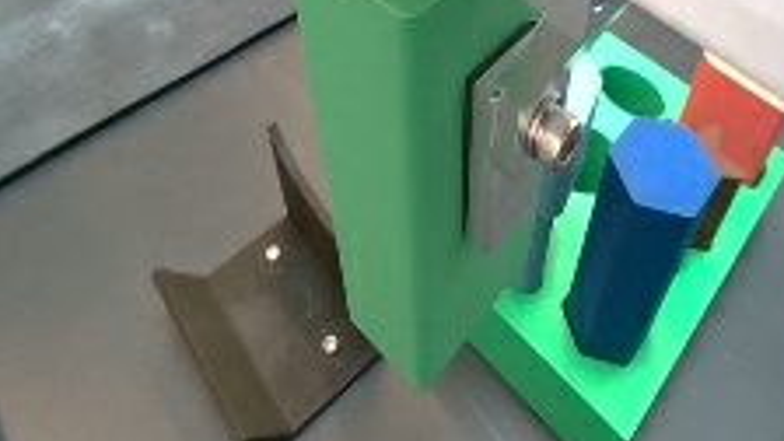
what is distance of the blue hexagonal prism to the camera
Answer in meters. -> 0.246
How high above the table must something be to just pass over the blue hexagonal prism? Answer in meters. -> 0.150
